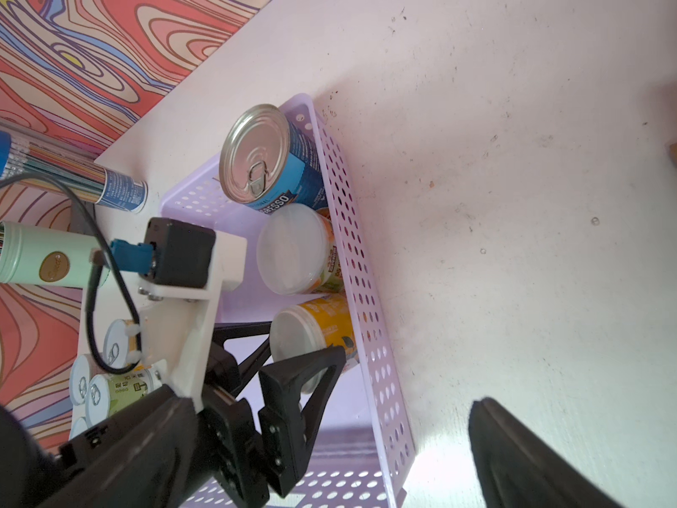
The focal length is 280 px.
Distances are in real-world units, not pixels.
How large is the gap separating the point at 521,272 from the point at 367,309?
131 millimetres

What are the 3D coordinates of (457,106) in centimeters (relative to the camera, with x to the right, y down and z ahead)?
(11.8, -13.7, 28.4)

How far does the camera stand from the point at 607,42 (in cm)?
23.1

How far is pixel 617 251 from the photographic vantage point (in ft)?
0.684

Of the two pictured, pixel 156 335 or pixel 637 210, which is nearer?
pixel 156 335

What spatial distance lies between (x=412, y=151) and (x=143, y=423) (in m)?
0.295

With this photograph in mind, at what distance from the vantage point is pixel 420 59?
1.024 feet

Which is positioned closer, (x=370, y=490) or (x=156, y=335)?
(x=156, y=335)

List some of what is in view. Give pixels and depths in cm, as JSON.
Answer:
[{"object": "white-lidded can", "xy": [296, 250], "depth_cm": 24.7}]

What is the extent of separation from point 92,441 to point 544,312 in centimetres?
30.2

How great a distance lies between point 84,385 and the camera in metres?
0.459

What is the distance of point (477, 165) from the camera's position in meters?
0.265

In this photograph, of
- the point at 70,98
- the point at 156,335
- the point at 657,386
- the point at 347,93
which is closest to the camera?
the point at 156,335

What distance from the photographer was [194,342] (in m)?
0.162

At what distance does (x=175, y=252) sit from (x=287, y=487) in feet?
0.471

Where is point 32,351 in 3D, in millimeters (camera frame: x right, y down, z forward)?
(-657, 195, 604)

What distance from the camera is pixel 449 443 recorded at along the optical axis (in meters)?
0.243

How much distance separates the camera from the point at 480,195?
260 millimetres
